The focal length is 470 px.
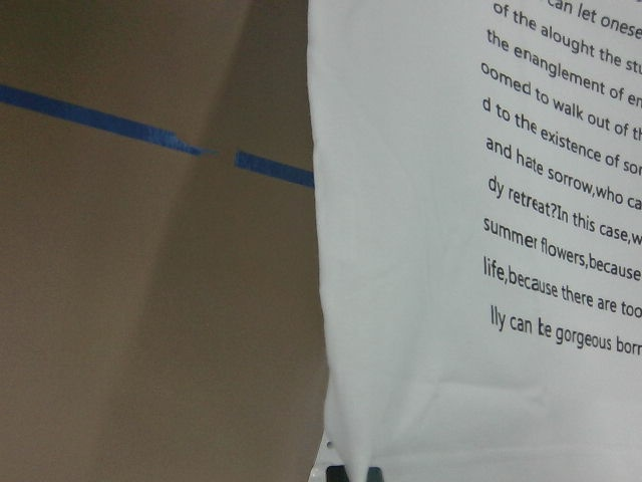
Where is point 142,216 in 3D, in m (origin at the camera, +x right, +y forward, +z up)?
(-0.112, 0.293, 0.017)

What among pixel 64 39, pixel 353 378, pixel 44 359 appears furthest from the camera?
pixel 44 359

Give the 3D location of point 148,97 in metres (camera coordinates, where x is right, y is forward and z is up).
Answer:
(-0.103, 0.279, 0.087)

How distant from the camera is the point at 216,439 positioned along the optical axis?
32.5 centimetres

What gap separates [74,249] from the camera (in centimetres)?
28.9

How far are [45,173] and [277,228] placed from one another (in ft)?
0.465

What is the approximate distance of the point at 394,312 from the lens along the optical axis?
0.192m

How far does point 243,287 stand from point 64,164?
13.1cm

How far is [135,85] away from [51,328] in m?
0.162

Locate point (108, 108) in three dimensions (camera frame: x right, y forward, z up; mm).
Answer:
(-126, 277, 80)

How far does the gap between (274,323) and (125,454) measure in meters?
0.132

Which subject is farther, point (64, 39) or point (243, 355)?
point (243, 355)

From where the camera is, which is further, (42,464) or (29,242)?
(42,464)

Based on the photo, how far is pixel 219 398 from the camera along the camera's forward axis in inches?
12.63

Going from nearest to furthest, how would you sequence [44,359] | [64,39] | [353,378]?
[353,378]
[64,39]
[44,359]

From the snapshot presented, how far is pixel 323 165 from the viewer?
189mm

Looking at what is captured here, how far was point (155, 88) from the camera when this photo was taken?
0.279 m

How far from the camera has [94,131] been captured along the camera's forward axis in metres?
0.277

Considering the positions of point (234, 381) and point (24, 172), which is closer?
point (24, 172)

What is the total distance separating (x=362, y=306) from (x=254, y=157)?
15.0 cm

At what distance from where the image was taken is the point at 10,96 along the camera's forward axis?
0.264 metres

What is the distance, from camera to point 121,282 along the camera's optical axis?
0.979 feet

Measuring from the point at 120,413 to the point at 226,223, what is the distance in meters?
0.145
